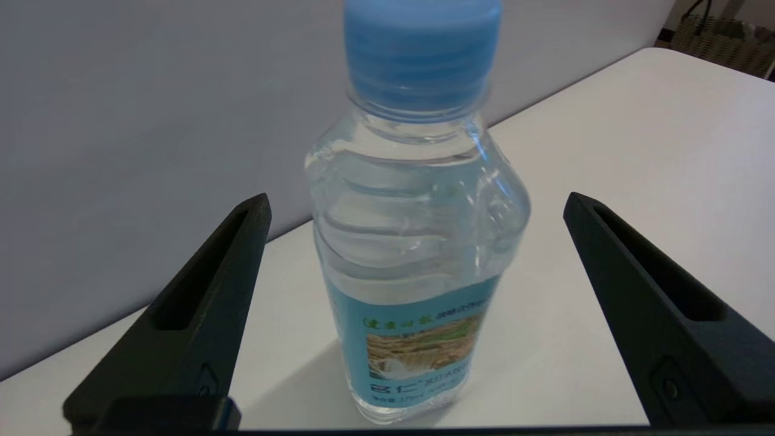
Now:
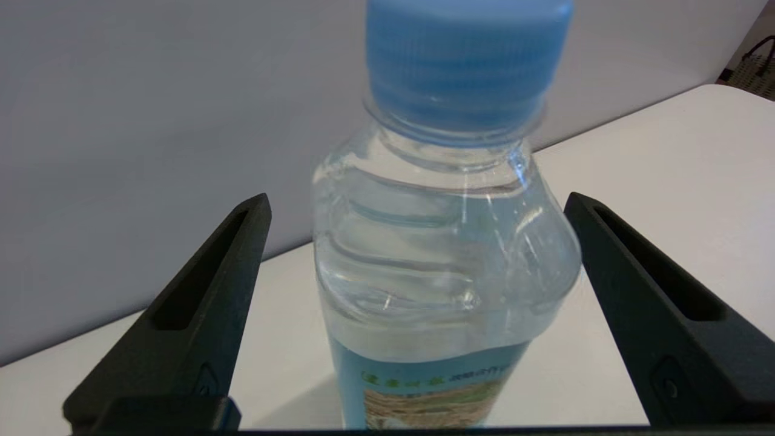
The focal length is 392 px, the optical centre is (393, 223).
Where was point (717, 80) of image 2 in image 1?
[655, 43]
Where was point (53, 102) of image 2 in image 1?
[44, 116]
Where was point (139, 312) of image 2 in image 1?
[144, 308]
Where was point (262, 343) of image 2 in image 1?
[262, 323]
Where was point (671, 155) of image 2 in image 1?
[619, 116]
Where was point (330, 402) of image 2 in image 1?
[335, 366]
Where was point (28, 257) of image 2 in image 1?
[31, 265]
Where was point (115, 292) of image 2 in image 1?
[116, 292]
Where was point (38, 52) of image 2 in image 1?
[26, 70]
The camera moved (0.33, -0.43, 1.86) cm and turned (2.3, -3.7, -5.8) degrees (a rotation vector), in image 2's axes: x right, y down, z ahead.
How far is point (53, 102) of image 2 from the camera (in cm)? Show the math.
Same point in image 1: (44, 116)
Lens distortion: small
Corrected for the turn = (44, 116) rotated by (-2.3, 3.7, 5.8) degrees = (101, 107)
Shift in x = 101 − 53 = 48 px
Pixels from centre = 101 − 393 = -292 px
Depth = (focal length × move right − pixels from centre × move ahead) / shift = (392 × 0.33 − (-292) × 1.86) / 48 = (129.36 − (-543.12)) / 48 = 672.48 / 48 = 14.0 cm
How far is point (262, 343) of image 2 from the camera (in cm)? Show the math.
Same point in image 1: (262, 323)
Lens distortion: small
Corrected for the turn = (262, 323) rotated by (-2.3, 3.7, 5.8) degrees = (278, 325)
Shift in y = 325 − 343 = -18 px
Pixels from centre = 325 − 223 = 102 px
Depth = (focal length × move down − pixels from centre × move ahead) / shift = (392 × (-0.43) − 102 × 1.86) / (-18) = (-168.56 − 189.72) / (-18) = -358.28 / (-18) = 19.9 cm
